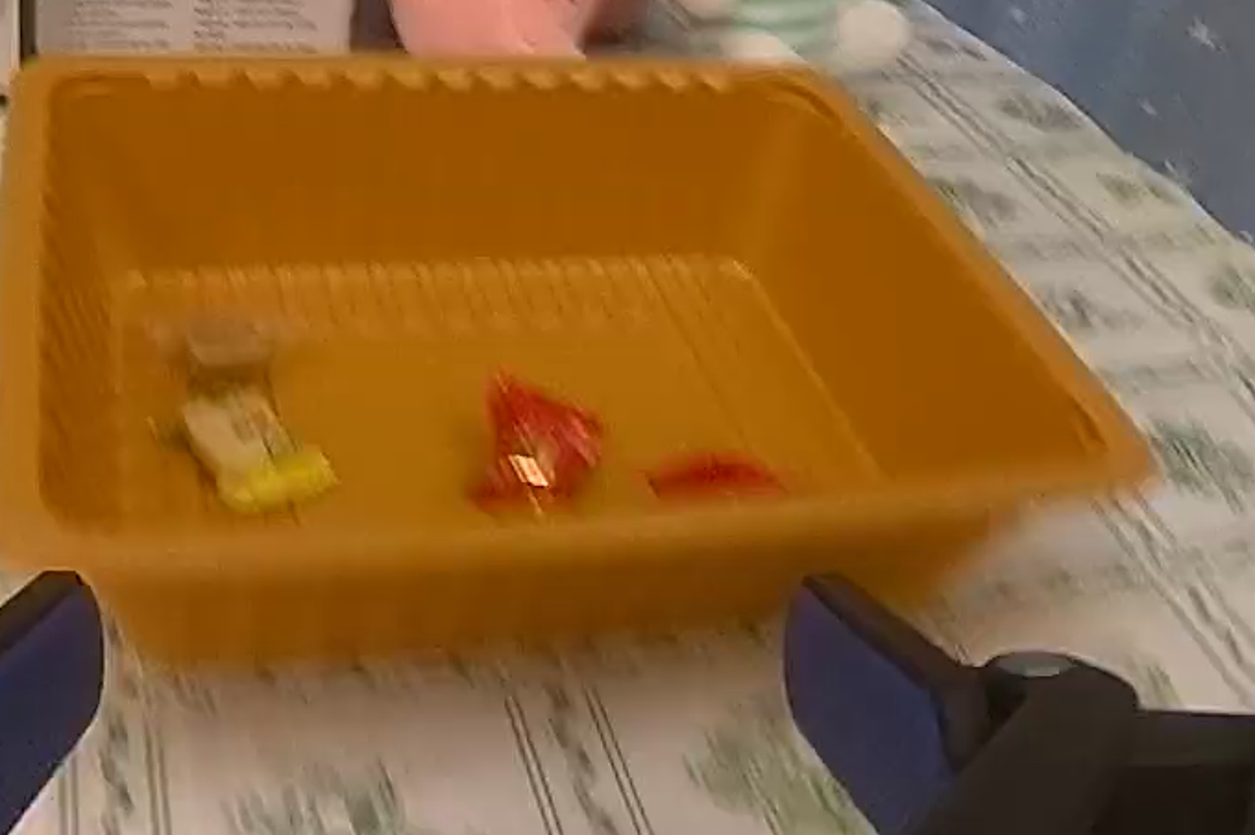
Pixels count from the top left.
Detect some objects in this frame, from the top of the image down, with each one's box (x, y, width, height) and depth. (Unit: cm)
- red wrapped candy: [471, 375, 132, 135], 35.6 cm
- red wrapped candy: [645, 451, 139, 48], 37.0 cm

